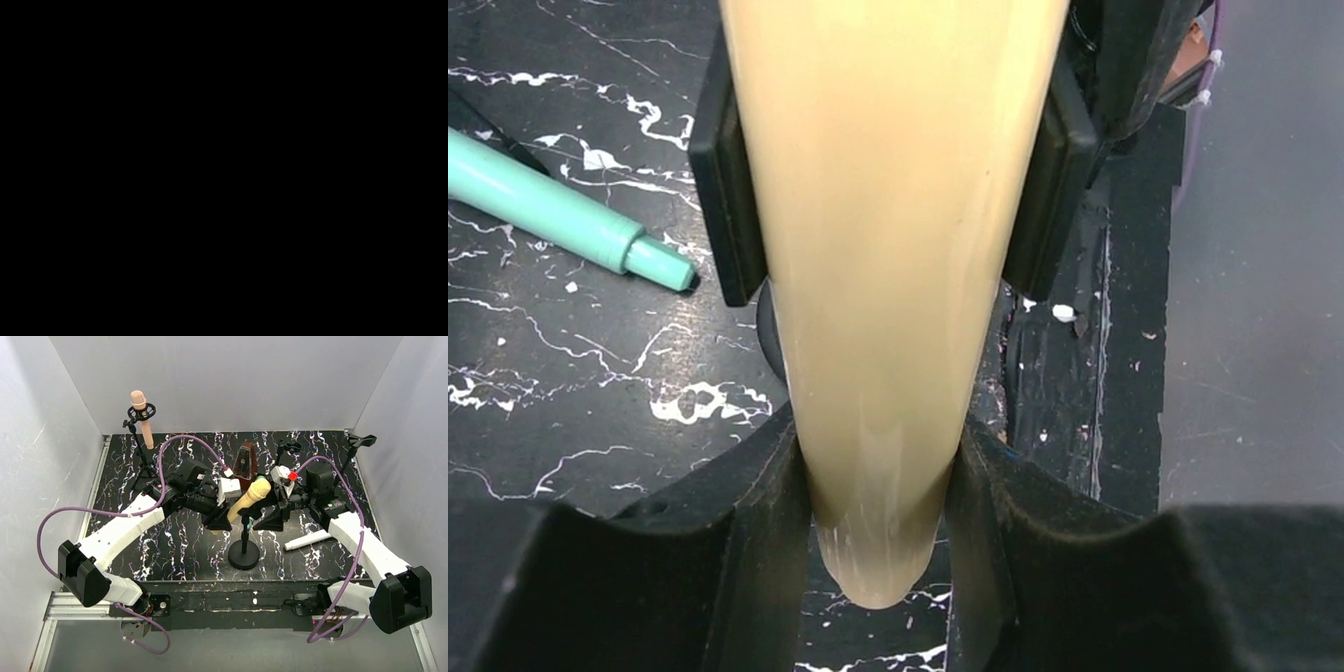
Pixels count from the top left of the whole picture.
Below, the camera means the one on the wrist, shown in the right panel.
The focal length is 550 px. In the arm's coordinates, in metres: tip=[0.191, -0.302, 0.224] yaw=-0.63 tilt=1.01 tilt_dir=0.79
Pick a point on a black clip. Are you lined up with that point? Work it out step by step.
Black clip: at (721, 182)
Spot straight below the gripper: (807, 406)
Error right in the picture ≈ -0.039 m
Error up in the picture ≈ 0.028 m
Picture right, in the arm's axes = (cos(yaw), sin(yaw)) = (cos(-0.63), sin(-0.63)) = (0.808, -0.589)
Picture up, in the arm's axes = (-sin(yaw), cos(yaw)) = (0.589, 0.808)
Move = error right * picture right + error up * picture up = -0.039 * (0.808, -0.589) + 0.028 * (0.589, 0.808) = (-0.015, 0.046) m
Target = tip + move = (0.191, -0.302) + (-0.015, 0.046) = (0.176, -0.256) m
Length of the move = sqrt((-0.015)^2 + 0.046^2) = 0.048 m
Lined up (within 0.02 m)? 0.048 >= 0.02, so no
